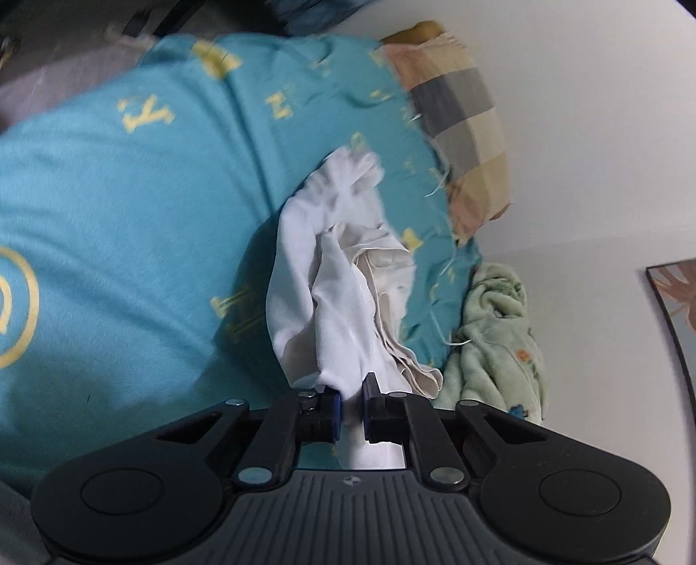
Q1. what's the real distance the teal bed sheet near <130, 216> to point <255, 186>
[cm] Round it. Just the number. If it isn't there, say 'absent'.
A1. 14

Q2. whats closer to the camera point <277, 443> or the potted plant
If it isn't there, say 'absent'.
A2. absent

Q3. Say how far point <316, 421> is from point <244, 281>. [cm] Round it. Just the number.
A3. 21

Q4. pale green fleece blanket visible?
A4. Yes

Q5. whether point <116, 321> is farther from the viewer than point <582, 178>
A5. No

